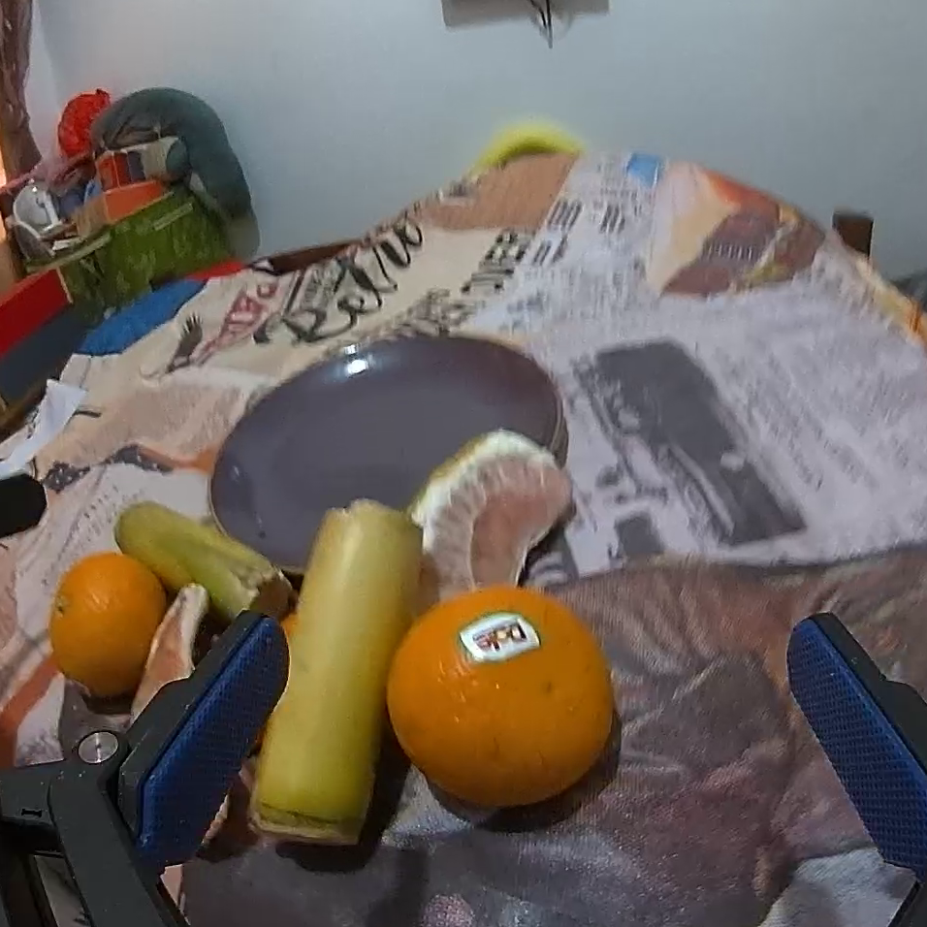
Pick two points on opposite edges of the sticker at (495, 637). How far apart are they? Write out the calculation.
Real size ~ 1.9 cm
Edges: (464, 650), (530, 624)
Size in the image = sqrt((530 - 464)**2 + (650 - 624)**2) = 71 px
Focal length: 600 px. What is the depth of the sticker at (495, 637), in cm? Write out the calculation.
Depth = focal length * real size / size in the image = 600 * 1.9 / 71 = 16.1 cm
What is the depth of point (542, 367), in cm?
36.2
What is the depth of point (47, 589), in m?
0.244
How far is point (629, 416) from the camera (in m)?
0.317
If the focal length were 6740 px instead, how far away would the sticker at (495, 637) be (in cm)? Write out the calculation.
Depth = focal length * real size / size in the image = 6740 * 1.9 / 71 = 180.4 cm
